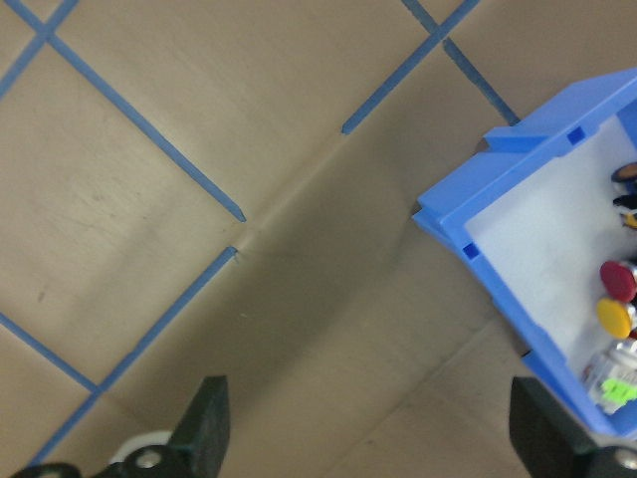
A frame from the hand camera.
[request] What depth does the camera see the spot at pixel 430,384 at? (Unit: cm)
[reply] 47.9
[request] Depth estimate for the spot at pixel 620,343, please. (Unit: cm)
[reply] 44.7
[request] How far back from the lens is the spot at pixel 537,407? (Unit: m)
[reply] 0.121
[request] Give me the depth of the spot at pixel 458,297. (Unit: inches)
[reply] 18.1
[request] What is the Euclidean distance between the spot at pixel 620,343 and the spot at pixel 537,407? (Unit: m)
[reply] 0.405
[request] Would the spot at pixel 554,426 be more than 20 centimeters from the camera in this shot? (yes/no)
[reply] No
